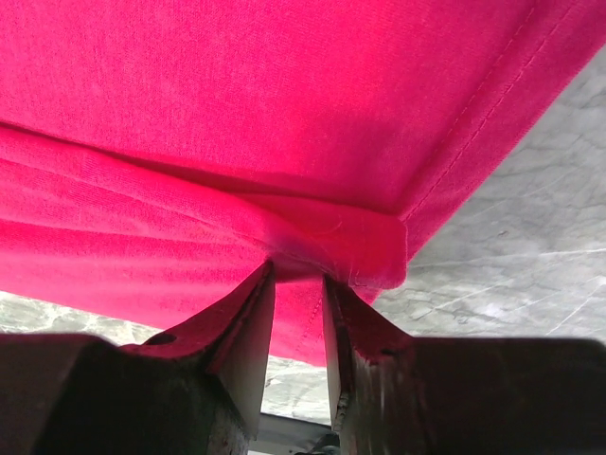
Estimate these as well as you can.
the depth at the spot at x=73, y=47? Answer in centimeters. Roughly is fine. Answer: 9cm
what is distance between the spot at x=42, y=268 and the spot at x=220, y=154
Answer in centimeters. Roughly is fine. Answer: 11cm
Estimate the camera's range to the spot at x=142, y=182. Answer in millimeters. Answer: 118mm
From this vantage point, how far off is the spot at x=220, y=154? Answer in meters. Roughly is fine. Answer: 0.11m
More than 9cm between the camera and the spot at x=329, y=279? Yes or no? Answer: Yes
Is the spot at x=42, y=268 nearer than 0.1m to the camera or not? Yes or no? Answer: No
